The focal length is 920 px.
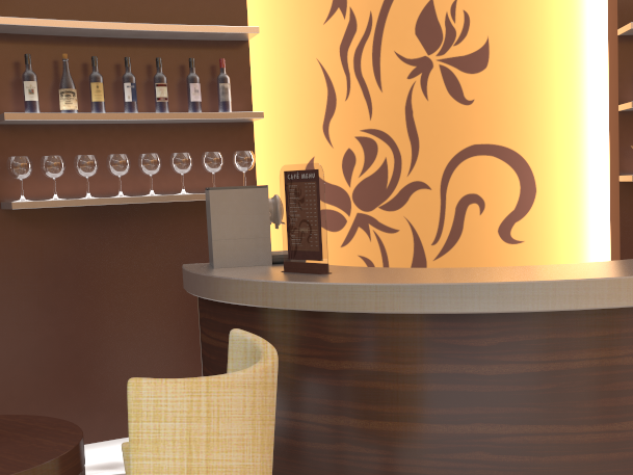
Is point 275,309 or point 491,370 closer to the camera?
point 491,370

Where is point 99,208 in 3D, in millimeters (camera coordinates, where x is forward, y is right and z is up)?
(4965, -1145, 151)

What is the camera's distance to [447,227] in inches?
244

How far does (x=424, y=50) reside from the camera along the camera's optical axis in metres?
6.13

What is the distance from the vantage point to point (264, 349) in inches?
100

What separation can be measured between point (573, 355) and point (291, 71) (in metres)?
3.54

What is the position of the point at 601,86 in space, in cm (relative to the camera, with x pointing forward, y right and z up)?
(628, 195, 103)

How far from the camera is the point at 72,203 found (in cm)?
466

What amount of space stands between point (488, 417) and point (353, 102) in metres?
3.43

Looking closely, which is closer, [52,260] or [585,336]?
[585,336]

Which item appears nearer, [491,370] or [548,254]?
[491,370]

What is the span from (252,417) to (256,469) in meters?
0.15

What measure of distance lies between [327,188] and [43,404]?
2285 mm

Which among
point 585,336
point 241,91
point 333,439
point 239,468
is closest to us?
point 239,468

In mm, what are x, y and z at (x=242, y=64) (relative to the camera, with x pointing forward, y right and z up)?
(5214, -406, 956)

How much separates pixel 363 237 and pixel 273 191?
26.1 inches

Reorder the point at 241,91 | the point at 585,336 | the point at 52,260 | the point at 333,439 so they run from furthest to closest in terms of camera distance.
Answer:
the point at 241,91
the point at 52,260
the point at 333,439
the point at 585,336

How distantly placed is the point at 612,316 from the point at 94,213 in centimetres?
295

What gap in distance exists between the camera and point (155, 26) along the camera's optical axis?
15.8 ft

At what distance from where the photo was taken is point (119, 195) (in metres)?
4.87

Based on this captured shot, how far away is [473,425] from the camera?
3.02m

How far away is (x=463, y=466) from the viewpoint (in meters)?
3.04

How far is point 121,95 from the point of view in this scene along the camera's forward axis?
16.4 feet
